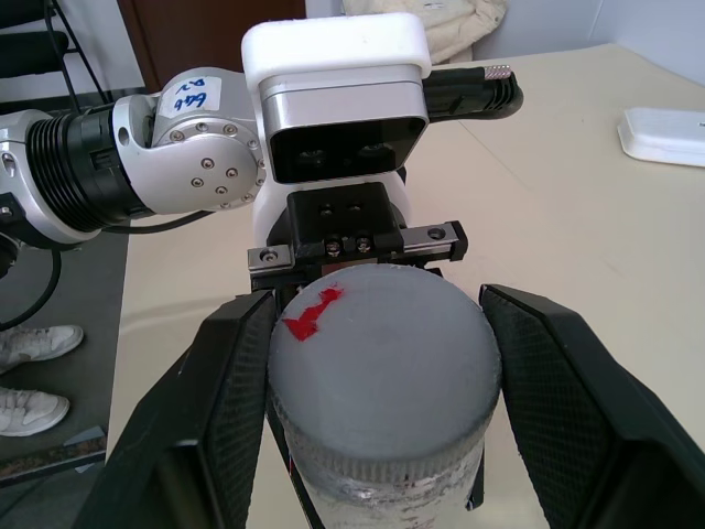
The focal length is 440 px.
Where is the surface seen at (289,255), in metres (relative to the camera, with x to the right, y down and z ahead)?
(-0.020, -0.001, 0.149)

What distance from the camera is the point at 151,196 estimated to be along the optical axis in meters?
0.207

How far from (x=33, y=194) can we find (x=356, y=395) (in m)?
0.189

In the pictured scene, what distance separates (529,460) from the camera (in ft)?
0.271

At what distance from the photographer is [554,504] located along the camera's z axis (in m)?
0.072

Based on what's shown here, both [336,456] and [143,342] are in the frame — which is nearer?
[336,456]

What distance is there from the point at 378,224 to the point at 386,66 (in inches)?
2.13

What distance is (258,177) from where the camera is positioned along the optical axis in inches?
8.54

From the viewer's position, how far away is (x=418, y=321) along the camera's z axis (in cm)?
9.2

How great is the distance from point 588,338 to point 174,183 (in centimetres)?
18.5

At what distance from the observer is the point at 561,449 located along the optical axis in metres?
0.069

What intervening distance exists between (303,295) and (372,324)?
1.8cm

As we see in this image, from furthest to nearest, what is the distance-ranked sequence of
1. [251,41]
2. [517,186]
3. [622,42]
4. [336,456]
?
[622,42], [517,186], [251,41], [336,456]

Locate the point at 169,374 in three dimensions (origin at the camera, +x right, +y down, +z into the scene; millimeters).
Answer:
(-28, 18, 69)

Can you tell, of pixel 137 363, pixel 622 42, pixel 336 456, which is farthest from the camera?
pixel 622 42

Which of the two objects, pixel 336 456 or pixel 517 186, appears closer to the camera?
pixel 336 456

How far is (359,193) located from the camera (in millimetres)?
151

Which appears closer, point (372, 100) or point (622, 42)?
point (372, 100)

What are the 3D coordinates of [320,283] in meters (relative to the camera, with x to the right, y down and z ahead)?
(-0.006, 0.006, 0.103)

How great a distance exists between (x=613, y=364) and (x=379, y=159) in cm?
8.3

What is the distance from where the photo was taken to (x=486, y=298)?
0.345 feet

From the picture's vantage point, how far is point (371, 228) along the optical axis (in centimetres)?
14.6

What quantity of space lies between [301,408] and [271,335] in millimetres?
22
